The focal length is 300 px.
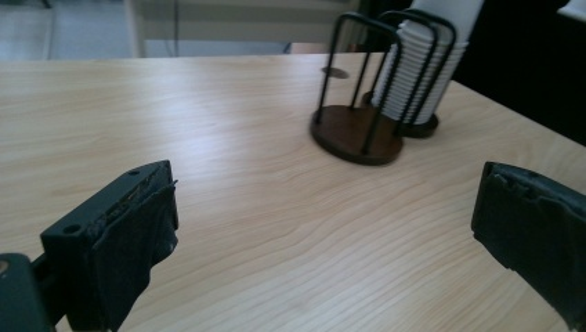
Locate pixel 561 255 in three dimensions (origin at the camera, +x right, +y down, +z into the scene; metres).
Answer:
(0.059, 0.019, 0.065)

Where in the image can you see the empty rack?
(355, 104)

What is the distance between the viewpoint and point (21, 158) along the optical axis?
0.233 metres

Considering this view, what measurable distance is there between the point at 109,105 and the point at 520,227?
13.80 inches

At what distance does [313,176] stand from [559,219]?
0.217m

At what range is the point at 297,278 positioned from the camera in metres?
0.194

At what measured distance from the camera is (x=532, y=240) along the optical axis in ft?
0.233

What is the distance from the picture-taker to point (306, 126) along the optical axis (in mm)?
347

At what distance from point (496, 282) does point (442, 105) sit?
0.327m

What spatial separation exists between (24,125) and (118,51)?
2077 millimetres

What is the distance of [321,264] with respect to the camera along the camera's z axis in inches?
8.06

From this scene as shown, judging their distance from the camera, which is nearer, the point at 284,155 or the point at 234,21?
the point at 284,155

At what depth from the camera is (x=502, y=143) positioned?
0.407m

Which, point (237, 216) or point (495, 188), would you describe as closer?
point (495, 188)

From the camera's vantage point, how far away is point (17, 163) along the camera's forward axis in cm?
22.8

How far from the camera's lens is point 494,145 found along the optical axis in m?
0.395

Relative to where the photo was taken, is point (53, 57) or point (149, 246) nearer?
point (149, 246)

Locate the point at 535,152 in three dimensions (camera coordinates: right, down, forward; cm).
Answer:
(32.6, -1.8, 40.0)
